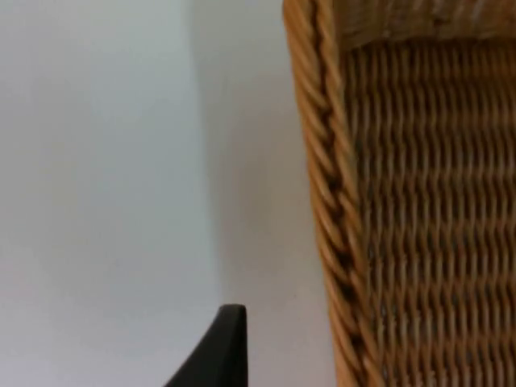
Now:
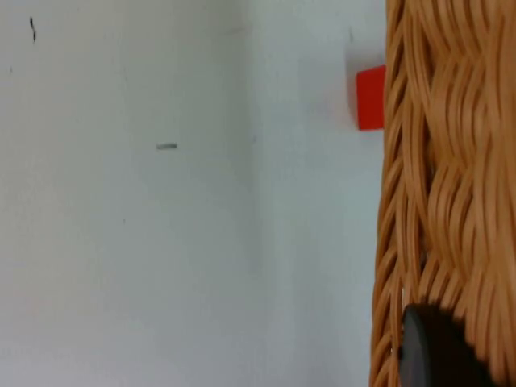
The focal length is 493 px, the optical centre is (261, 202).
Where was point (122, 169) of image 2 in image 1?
out of view
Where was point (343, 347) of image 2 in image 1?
out of view
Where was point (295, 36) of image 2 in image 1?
out of view
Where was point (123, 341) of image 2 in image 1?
out of view
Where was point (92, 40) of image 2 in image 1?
out of view
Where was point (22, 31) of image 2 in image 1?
out of view
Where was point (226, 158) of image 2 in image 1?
out of view
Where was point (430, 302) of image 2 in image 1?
moved
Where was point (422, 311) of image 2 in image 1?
on the gripper
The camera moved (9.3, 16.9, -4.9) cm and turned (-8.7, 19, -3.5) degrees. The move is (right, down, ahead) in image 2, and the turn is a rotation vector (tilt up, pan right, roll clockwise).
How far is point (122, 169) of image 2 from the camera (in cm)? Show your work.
Match in image 1: out of view, so can't triangulate
Depth: about 30.6 cm
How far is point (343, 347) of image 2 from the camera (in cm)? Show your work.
Match in image 1: out of view, so can't triangulate
Depth: about 40.8 cm
